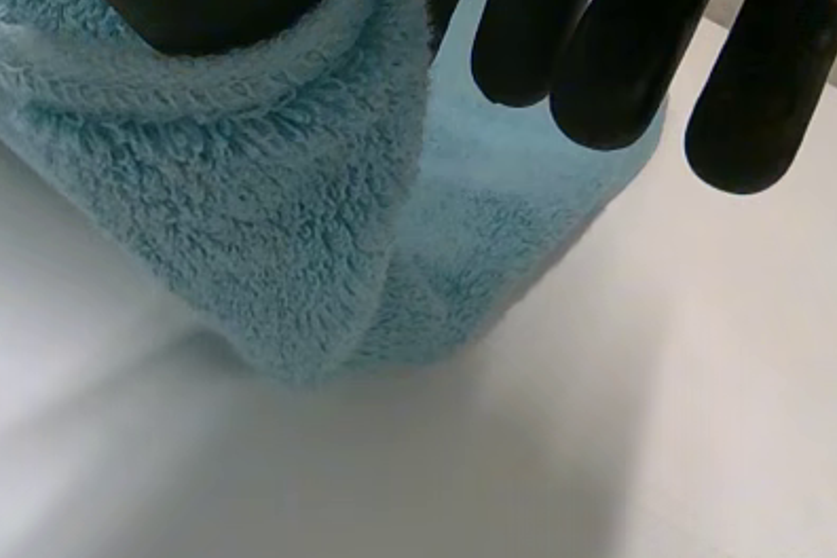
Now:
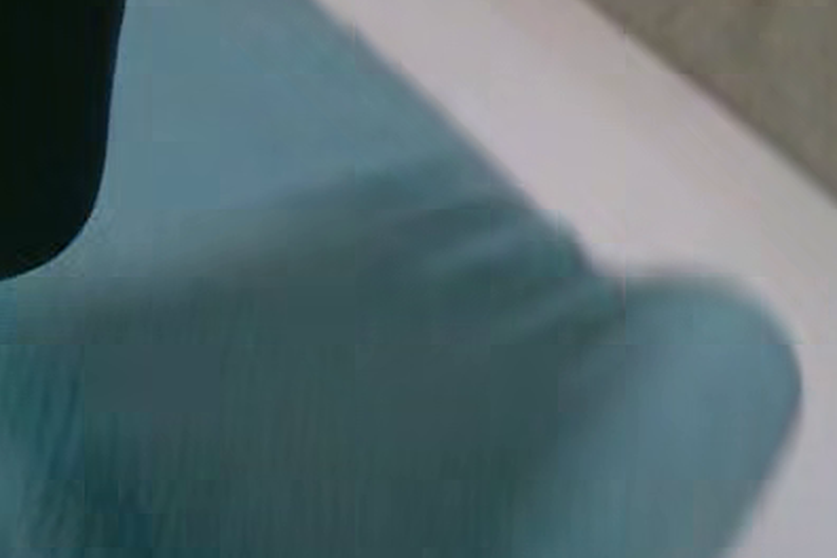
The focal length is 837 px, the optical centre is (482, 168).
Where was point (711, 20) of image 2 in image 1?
out of view
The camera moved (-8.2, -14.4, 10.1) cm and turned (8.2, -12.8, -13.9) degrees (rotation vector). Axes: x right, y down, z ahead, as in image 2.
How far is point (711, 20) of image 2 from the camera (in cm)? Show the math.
Same point in image 1: out of view, so can't triangulate
Estimated depth: about 64.7 cm
